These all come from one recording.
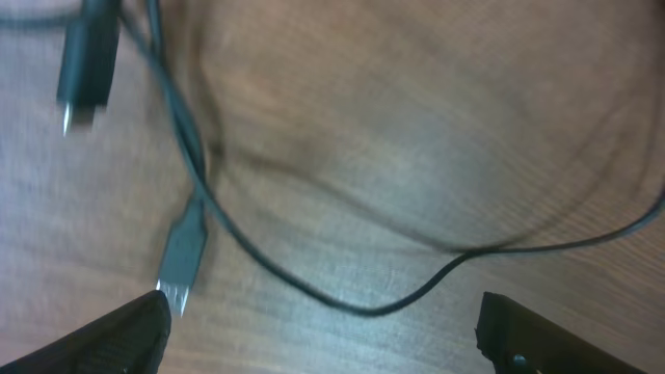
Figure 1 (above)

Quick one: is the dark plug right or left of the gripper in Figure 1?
Left

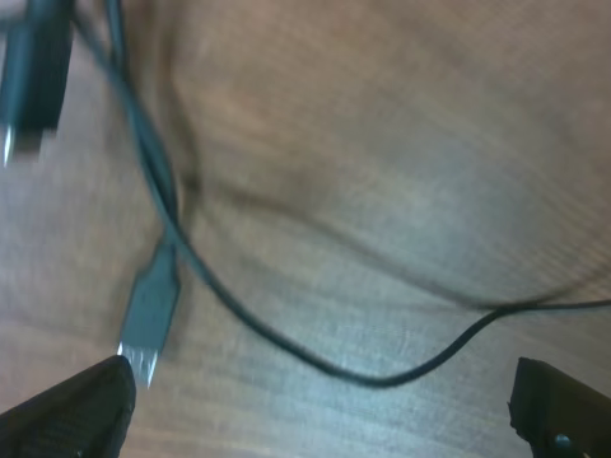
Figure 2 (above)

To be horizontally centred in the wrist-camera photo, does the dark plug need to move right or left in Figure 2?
Right

